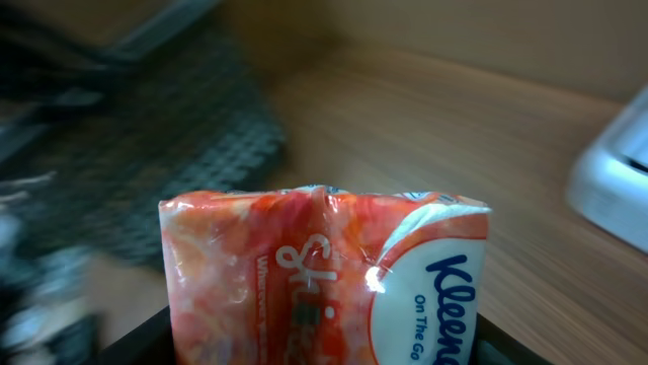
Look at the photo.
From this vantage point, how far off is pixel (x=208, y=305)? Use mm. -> Approximately 67 millimeters.
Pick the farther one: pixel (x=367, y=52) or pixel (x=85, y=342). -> Pixel (x=367, y=52).
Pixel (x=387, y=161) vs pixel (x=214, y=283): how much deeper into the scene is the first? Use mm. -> Approximately 420 millimeters.
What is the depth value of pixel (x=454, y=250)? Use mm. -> Approximately 63 millimeters.
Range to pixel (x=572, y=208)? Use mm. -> Approximately 325 millimeters.
